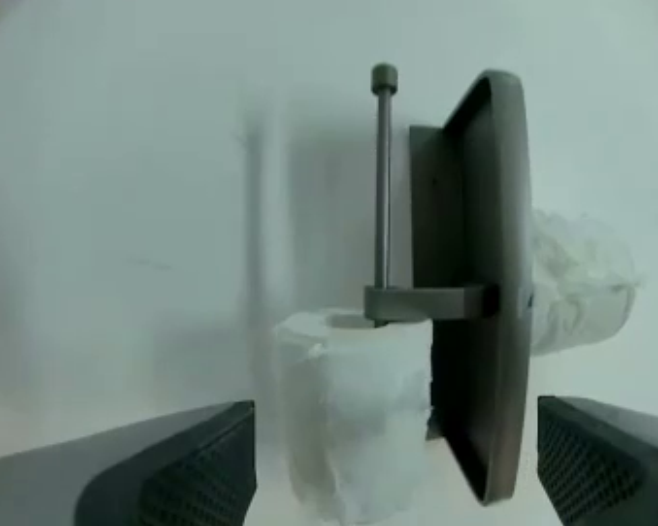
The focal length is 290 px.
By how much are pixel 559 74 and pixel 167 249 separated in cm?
42.1

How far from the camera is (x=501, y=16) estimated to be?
0.220m

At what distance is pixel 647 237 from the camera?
9.06 inches

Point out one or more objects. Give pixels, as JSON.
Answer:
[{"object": "small white roll", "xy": [346, 412]}, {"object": "shelf", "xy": [484, 284]}, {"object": "shelf-top roll", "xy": [581, 292]}]

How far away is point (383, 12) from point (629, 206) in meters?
0.351

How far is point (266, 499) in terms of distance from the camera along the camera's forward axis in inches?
9.26

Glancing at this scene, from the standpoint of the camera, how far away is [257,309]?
23.2 centimetres

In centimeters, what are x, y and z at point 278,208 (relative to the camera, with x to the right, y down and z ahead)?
(-3.9, -4.2, 23.0)

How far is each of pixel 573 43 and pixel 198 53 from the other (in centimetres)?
40.8

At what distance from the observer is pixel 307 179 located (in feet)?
0.751

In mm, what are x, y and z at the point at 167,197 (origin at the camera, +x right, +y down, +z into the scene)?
(-130, -52, 230)

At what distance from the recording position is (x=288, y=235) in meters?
0.231

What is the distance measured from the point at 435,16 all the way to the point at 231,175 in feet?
0.779

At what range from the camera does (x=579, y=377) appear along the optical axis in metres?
0.229

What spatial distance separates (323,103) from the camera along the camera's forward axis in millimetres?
226
